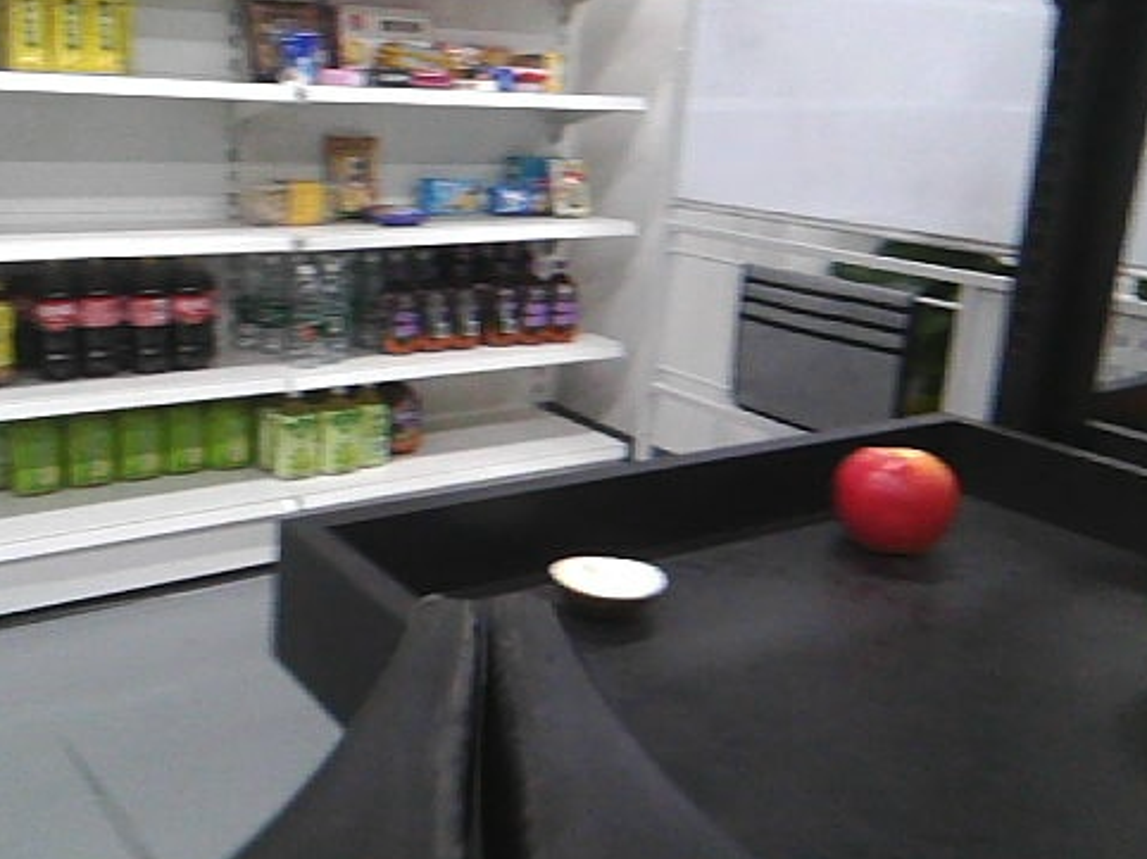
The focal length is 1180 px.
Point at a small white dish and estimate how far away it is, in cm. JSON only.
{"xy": [608, 581], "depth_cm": 82.7}
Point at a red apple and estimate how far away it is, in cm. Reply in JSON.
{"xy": [893, 493], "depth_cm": 95.1}
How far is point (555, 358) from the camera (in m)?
2.881
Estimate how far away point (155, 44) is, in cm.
254.7
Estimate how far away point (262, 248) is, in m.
2.480
